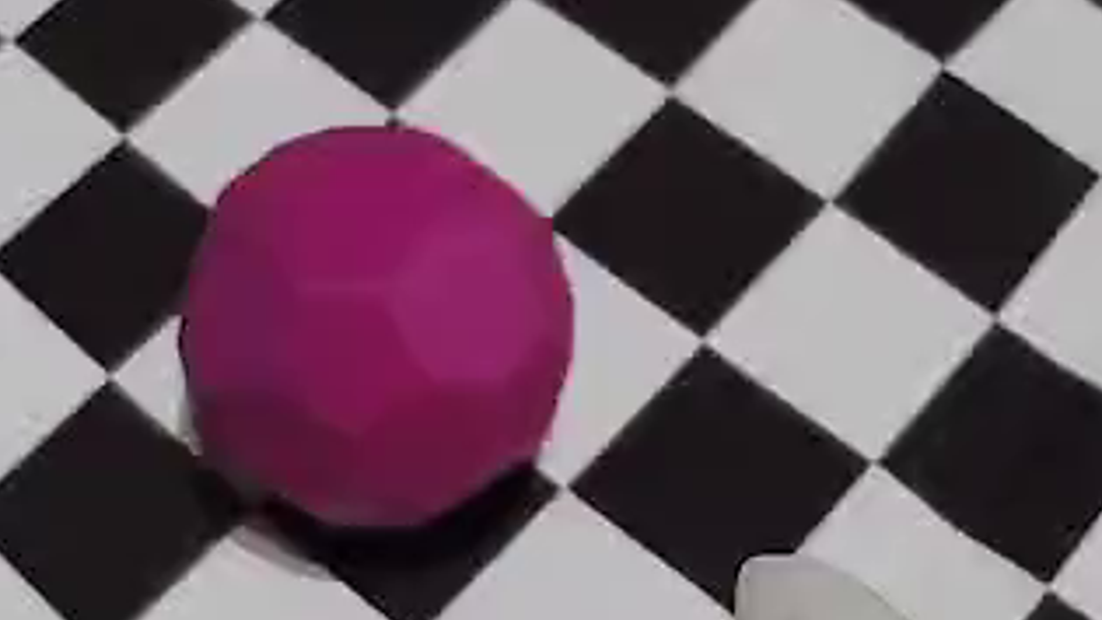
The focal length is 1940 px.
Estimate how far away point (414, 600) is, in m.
0.169
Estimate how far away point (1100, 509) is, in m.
0.171
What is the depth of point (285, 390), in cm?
15.1
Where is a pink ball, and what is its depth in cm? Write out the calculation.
Pixel: (376, 299)
Endpoints: (377, 127), (377, 527)
Size in pixels = 527 − 127 = 400 px
Real size ≈ 3.3 cm
Depth = focal length × real size / size in pixels = 1940 × 3.3 / 400 = 16.0 cm
